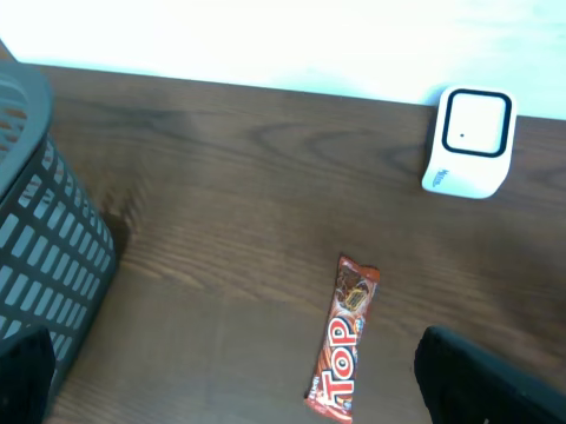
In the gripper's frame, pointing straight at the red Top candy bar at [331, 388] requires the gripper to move down.
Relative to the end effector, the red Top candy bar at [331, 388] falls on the right.
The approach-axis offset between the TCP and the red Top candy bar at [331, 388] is 21.6 centimeters.
